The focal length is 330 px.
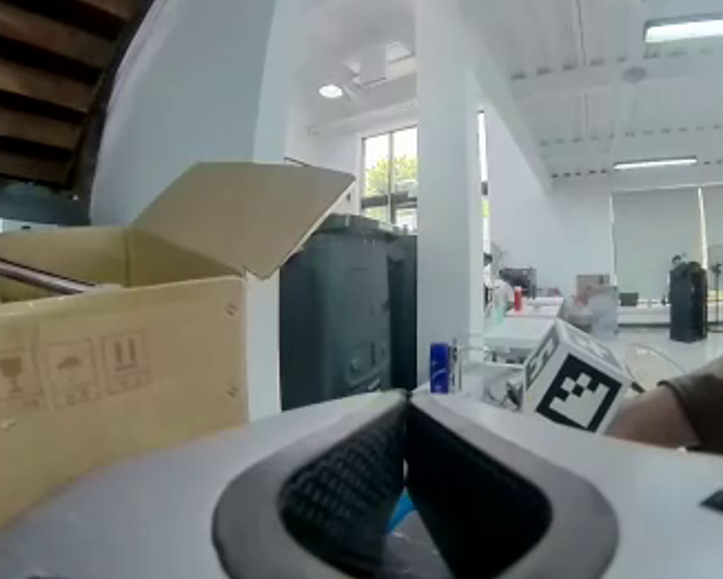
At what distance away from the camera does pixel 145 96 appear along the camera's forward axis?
1297 mm

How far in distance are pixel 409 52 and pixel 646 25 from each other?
2.216 meters

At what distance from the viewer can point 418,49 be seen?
4.553 ft

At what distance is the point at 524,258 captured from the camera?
521.0cm

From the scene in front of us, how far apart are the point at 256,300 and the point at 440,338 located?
89.3 centimetres

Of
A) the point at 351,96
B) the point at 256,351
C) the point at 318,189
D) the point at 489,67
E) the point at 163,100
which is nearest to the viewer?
the point at 318,189

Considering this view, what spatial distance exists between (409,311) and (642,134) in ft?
14.743

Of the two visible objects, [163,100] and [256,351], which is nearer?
[256,351]

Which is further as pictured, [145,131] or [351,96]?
[351,96]

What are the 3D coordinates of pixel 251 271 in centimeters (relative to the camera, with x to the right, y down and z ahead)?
(-16.4, -2.4, 49.5)

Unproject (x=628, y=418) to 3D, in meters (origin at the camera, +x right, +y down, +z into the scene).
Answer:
(0.236, 0.127, 0.246)

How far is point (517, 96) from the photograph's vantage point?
262.4 cm

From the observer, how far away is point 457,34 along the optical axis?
1.264 metres

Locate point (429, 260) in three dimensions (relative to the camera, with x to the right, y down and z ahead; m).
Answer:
(0.293, -0.122, 1.431)

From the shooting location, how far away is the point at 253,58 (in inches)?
29.52

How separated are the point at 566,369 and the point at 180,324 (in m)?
0.414

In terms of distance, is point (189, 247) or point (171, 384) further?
point (189, 247)

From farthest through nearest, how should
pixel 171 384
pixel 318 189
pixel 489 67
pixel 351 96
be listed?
pixel 351 96 → pixel 489 67 → pixel 318 189 → pixel 171 384

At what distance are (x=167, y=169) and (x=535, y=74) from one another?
122.90 inches

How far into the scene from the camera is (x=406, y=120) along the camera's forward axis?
4.010m

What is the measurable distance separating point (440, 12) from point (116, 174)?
73.28 inches

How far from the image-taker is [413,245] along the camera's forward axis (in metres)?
1.675

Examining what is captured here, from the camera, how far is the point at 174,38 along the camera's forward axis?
3.751 feet
